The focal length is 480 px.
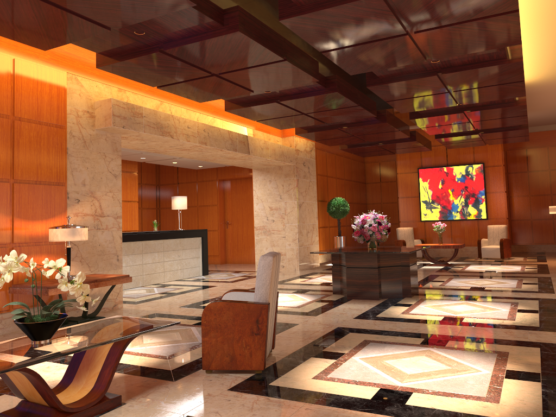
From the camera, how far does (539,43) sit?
8.30 metres

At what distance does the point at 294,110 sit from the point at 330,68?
119 cm

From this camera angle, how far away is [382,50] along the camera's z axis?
19.2 feet

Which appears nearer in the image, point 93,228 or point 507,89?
point 93,228

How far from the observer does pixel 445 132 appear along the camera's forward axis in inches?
455

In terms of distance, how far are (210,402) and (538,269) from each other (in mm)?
9912

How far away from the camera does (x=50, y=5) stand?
4399mm

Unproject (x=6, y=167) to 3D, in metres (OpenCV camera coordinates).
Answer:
(-3.36, -0.27, 5.95)

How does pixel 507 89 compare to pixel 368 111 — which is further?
pixel 368 111

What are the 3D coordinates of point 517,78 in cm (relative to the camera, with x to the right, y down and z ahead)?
(361, -167, 724)

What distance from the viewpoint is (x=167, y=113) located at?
8197 millimetres

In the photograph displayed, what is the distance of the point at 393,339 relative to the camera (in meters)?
4.93

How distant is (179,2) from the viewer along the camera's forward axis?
14.5ft

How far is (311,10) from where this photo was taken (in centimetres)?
473

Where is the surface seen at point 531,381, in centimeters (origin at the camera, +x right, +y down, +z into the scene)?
(186, 142, 354)

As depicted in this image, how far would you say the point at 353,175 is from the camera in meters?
17.5

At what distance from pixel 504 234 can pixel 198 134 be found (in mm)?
9618

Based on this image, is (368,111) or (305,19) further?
(368,111)

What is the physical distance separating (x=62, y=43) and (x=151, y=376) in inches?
144

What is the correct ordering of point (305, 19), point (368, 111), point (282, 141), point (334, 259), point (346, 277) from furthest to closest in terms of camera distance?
point (282, 141)
point (368, 111)
point (334, 259)
point (346, 277)
point (305, 19)

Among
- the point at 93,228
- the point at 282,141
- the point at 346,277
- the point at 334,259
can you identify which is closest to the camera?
the point at 93,228

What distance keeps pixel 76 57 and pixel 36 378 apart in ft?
17.6

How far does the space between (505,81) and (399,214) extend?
886 centimetres
